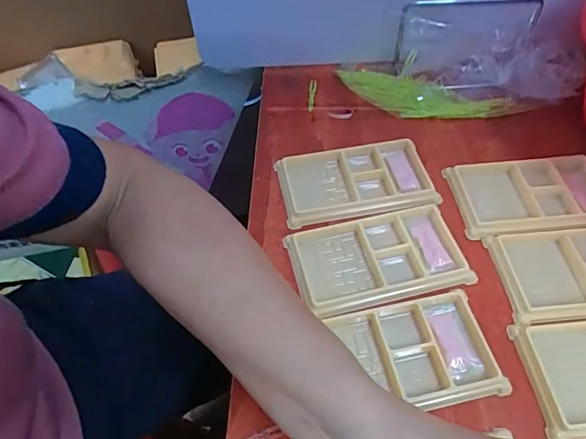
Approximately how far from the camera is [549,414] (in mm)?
294

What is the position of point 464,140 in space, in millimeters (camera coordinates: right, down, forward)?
(168, -77, 439)

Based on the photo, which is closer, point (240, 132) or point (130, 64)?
point (240, 132)

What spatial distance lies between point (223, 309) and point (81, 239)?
120mm

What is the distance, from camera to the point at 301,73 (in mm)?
531

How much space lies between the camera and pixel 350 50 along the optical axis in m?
0.803

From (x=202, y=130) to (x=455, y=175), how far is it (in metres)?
0.344

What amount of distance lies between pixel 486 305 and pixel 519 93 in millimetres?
244

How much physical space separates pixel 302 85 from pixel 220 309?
338 millimetres

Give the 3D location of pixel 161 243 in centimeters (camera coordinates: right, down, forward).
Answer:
(-7.5, 1.4, 26.3)

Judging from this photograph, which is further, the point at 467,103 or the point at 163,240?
the point at 467,103

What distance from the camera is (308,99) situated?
49.3 cm

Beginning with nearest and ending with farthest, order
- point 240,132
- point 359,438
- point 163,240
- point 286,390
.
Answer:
1. point 359,438
2. point 286,390
3. point 163,240
4. point 240,132

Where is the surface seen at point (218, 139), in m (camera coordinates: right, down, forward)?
(-0.102, -0.110, 0.625)

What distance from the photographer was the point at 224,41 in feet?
2.955

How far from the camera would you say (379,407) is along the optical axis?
0.687 ft

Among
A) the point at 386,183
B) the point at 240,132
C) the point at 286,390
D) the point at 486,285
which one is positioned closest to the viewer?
the point at 286,390

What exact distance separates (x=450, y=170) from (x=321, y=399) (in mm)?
276

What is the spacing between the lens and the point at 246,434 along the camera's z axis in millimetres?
294

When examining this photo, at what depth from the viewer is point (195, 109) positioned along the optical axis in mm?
586

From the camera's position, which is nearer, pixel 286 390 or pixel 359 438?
pixel 359 438

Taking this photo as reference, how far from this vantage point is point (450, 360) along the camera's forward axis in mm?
314

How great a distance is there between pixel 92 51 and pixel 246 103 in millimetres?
395
